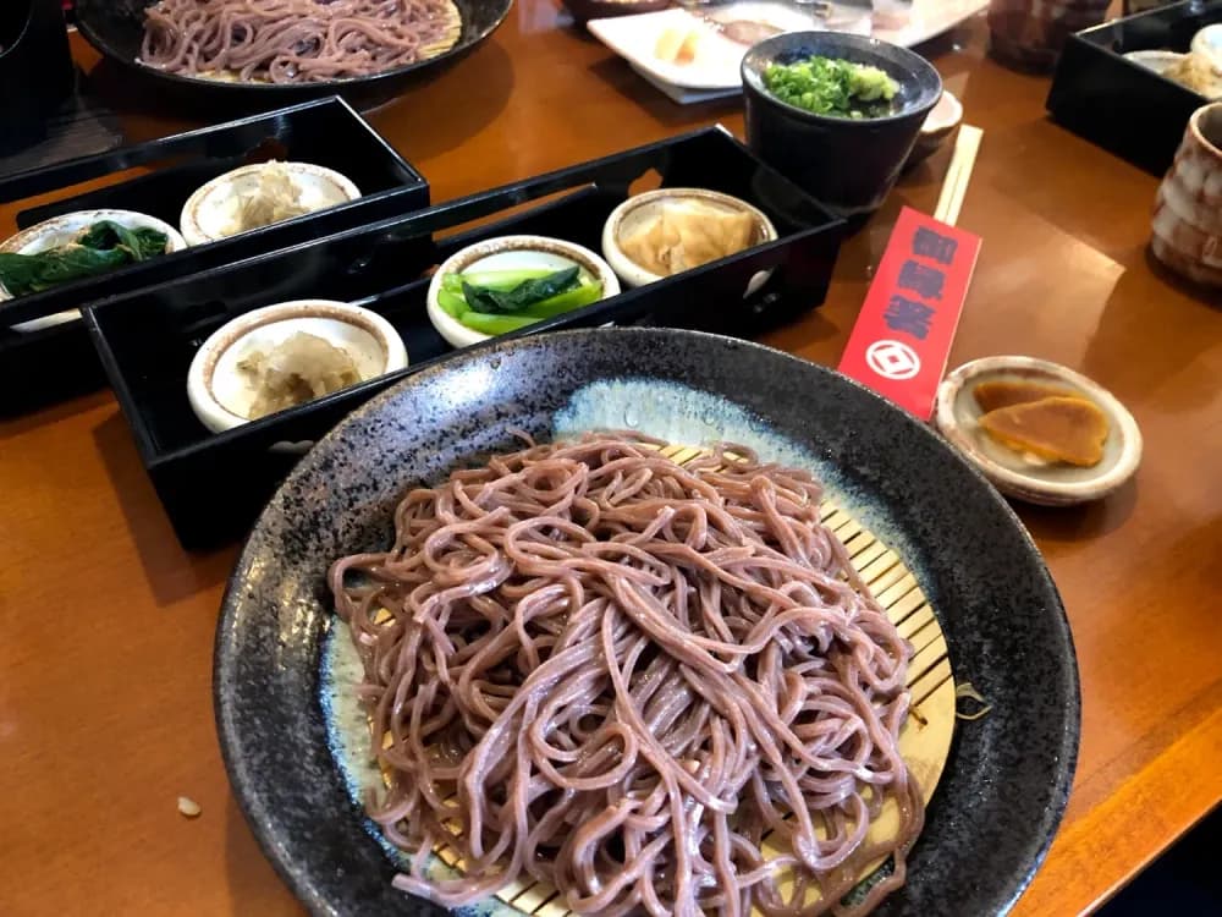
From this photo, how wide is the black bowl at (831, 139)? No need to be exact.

around 76 millimetres

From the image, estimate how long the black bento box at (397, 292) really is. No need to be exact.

around 272 millimetres

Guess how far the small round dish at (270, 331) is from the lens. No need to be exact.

around 440 millimetres

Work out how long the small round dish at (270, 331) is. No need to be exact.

around 75 millimetres

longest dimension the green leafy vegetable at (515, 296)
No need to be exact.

around 62 millimetres

